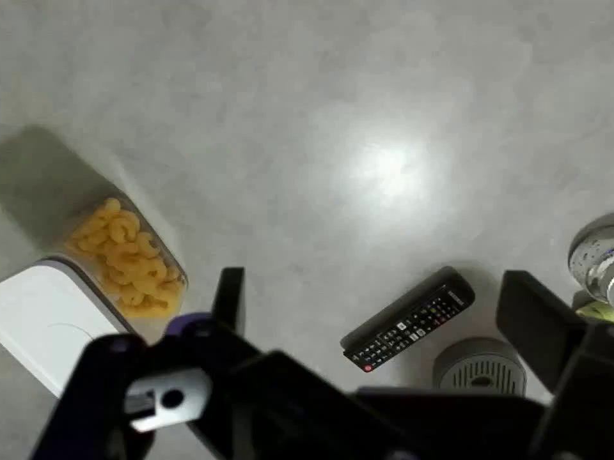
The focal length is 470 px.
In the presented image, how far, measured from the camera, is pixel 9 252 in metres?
0.557

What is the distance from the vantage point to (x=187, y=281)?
0.575 metres

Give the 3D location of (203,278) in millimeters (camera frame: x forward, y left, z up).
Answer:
(574, 128, -61)

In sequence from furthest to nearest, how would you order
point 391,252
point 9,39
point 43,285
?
point 391,252 → point 9,39 → point 43,285

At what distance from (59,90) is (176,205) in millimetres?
163

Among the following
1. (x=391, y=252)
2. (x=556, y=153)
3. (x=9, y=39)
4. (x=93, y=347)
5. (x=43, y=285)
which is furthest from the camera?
(x=391, y=252)

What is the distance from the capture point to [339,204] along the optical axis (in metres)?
0.522

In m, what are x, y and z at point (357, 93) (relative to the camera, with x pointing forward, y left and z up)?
(0.462, -0.049, 0.134)

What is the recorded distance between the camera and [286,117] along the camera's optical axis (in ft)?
1.553

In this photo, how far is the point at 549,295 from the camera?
0.455 feet

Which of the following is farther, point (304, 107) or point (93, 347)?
point (304, 107)

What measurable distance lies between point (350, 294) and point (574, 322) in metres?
0.459

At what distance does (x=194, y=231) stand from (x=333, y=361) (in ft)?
0.870

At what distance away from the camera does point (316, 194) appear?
0.516 meters

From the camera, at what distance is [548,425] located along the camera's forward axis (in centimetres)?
7.8

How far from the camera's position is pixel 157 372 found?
108 mm

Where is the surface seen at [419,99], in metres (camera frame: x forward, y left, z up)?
(0.464, -0.109, 0.127)

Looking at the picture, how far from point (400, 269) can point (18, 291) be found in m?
0.396

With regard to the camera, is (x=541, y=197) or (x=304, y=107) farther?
(x=541, y=197)

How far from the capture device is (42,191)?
1.693ft

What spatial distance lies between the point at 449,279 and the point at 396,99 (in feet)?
0.722

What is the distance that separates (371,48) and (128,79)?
0.236m

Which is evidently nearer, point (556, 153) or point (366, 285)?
point (556, 153)
